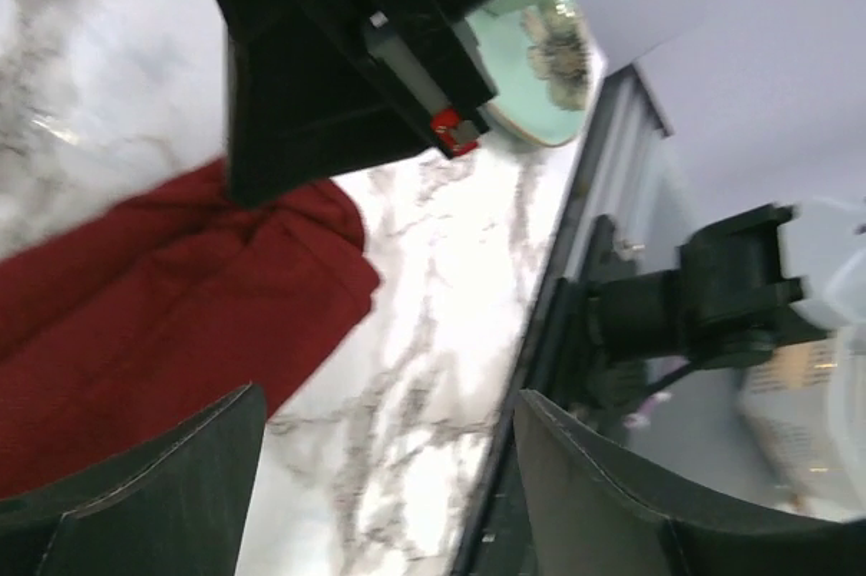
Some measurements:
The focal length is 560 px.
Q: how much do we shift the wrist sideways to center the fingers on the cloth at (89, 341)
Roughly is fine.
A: Left: 9 centimetres
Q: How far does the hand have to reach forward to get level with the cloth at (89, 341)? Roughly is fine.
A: 3 centimetres
